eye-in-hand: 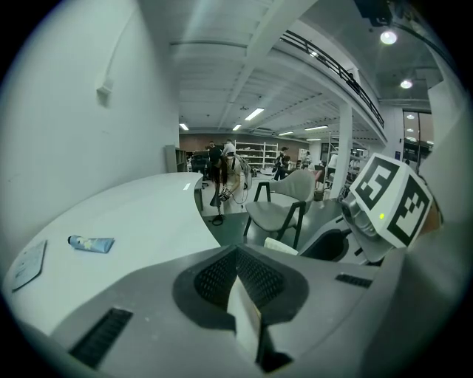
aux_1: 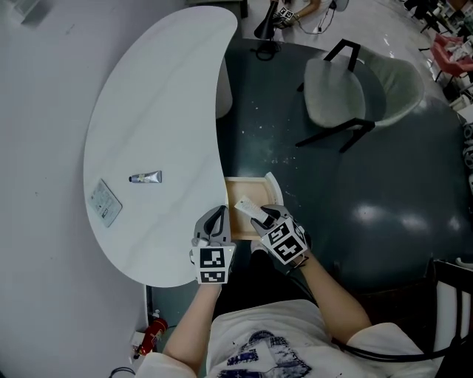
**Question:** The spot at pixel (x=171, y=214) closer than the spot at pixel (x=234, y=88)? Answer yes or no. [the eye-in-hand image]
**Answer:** Yes.

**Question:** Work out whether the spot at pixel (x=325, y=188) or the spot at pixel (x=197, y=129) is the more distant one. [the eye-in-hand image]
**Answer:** spot at pixel (x=197, y=129)

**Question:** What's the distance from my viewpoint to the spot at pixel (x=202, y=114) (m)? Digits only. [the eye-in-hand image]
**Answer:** 3.73

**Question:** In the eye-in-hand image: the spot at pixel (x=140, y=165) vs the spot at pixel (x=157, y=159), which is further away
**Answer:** spot at pixel (x=157, y=159)

